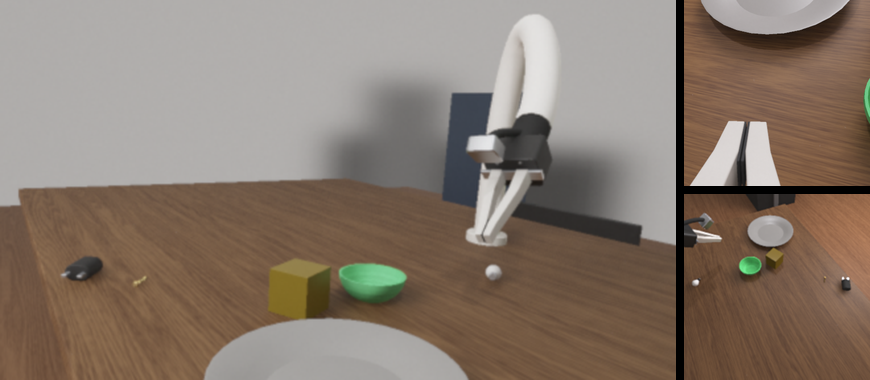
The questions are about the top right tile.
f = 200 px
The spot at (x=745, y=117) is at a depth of 23.1 cm.
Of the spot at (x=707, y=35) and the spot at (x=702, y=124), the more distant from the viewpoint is the spot at (x=707, y=35).
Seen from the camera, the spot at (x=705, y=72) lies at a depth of 26.2 cm.
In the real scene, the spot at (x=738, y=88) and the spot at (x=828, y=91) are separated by 11.2 cm, point to point.
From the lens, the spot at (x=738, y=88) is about 24.8 cm away.
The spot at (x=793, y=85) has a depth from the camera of 24.5 cm.
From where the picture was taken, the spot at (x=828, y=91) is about 23.9 cm away.
